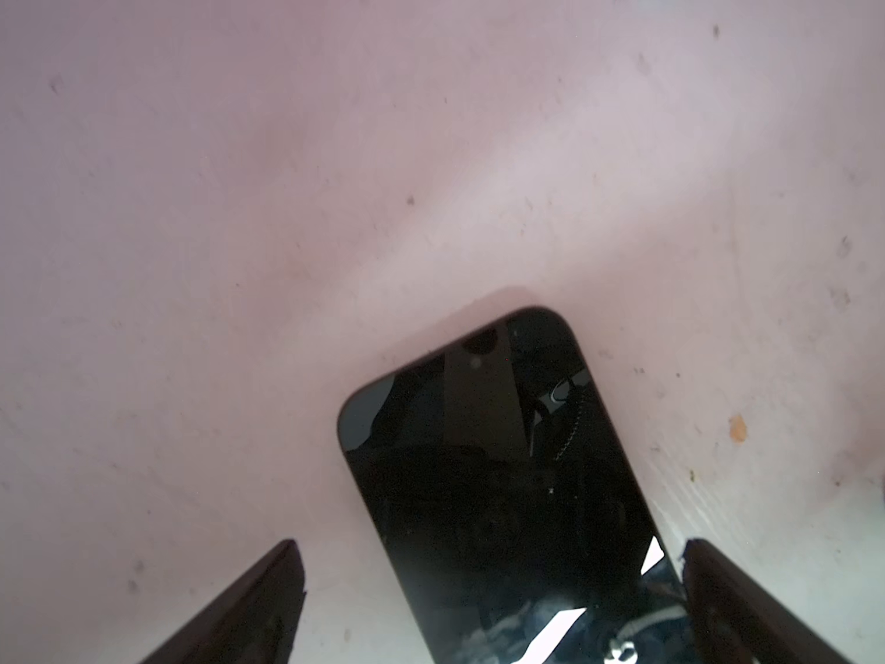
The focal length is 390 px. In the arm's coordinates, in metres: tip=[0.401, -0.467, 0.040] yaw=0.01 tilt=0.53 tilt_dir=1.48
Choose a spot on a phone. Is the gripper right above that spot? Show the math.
Phone: pixel (491, 469)
Where the gripper would land: (487, 527)
Offset right in the image ≈ 0.001 m
Offset up in the image ≈ 0.016 m
Image right, in the arm's axes = (cos(yaw), sin(yaw)) = (cos(0.01), sin(0.01)) = (1.000, 0.010)
Image up, in the arm's axes = (-sin(yaw), cos(yaw)) = (-0.010, 1.000)
Move = offset right × image right + offset up × image up = 0.001 × (1.000, 0.010) + 0.016 × (-0.010, 1.000) = (0.001, 0.016) m
Goal = tip + move = (0.401, -0.467) + (0.001, 0.016) = (0.402, -0.451) m
Length of the move = √(0.001² + 0.016²) = 0.016 m
Lined up (within 0.02 m)? 0.016 < 0.02, so yes
